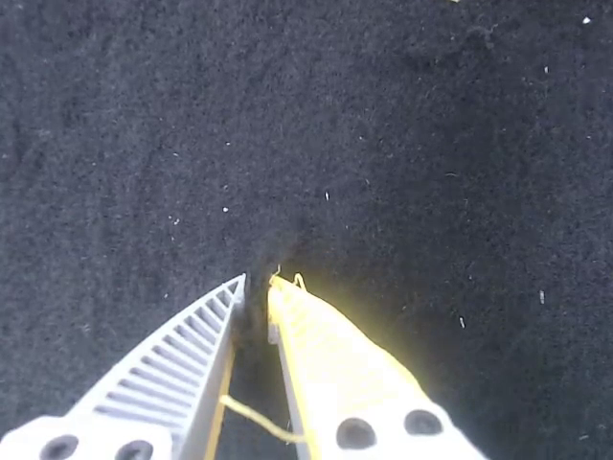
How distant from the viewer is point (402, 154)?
0.142 m

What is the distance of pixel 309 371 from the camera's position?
0.090 m

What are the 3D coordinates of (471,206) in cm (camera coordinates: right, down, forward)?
(5.7, -0.6, 14.3)

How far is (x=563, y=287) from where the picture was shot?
14.3 cm

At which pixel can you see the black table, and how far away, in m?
(431, 144), 0.143 m

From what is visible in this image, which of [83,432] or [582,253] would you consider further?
[582,253]

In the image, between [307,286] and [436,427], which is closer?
[436,427]

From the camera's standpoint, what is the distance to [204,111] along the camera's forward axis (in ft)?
0.456

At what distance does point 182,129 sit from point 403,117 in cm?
7.2

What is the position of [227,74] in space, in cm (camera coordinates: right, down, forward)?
(-2.2, -4.8, 14.0)

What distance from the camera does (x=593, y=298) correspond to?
143 mm

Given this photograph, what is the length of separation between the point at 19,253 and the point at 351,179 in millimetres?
105

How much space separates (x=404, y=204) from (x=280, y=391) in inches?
2.76

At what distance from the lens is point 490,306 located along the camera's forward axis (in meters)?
0.141

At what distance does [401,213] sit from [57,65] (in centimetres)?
11.8

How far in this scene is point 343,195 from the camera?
5.51 inches

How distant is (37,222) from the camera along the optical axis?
0.133 metres
